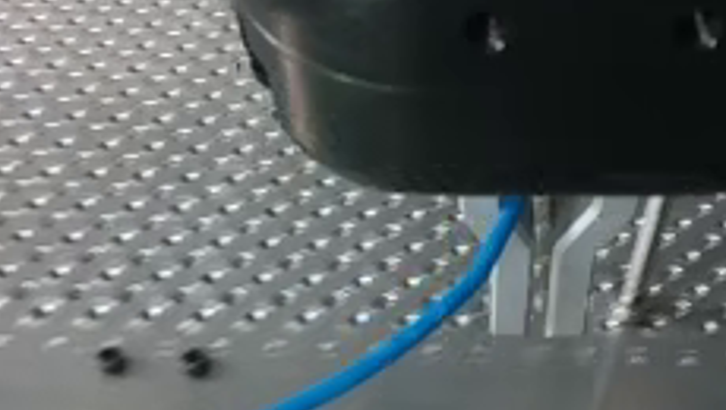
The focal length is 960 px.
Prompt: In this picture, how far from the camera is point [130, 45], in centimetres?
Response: It's 51.6 cm away.

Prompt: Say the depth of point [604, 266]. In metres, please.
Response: It's about 0.396 m away.

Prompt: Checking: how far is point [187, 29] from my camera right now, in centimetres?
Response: The camera is 52.6 cm from point [187, 29].

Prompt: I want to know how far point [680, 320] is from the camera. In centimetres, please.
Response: 37.3 cm, roughly.

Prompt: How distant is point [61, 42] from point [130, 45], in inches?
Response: Approximately 1.4 in.

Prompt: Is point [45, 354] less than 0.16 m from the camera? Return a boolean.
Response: false

